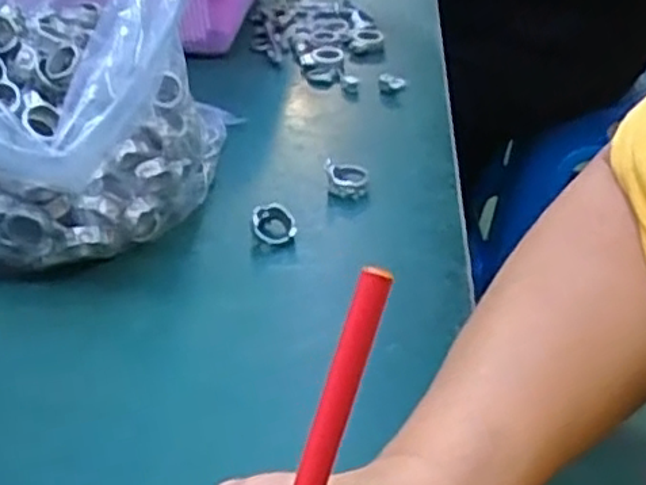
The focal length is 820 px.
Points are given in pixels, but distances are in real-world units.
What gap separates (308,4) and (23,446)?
47.2cm

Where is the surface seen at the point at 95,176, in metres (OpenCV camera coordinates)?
(-0.112, -0.032, 0.406)

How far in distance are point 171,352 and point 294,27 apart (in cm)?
36.9

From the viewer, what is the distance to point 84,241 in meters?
0.41

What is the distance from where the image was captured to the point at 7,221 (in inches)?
15.66

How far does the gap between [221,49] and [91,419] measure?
361mm

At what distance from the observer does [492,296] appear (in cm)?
34.0

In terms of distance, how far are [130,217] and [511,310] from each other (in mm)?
203

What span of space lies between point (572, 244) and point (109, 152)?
22.5cm

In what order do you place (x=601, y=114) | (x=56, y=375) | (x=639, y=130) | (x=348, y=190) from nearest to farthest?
(x=639, y=130) < (x=56, y=375) < (x=348, y=190) < (x=601, y=114)

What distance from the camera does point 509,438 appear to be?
280 mm

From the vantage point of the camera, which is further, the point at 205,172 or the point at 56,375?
the point at 205,172

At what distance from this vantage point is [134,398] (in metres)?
0.36

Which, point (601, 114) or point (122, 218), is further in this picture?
point (601, 114)

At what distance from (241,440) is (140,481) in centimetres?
4.4

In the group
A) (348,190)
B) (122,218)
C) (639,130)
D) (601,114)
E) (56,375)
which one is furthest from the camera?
(601,114)

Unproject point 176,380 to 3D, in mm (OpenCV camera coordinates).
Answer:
(-66, 62, 369)

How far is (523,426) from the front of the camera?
0.936 feet

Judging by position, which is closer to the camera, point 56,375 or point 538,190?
point 56,375

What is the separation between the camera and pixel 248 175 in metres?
0.50

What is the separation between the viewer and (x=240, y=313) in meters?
0.40

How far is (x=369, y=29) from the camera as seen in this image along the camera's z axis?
2.176 ft

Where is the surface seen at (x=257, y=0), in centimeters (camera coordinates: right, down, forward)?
(-5.5, -20.5, 69.3)
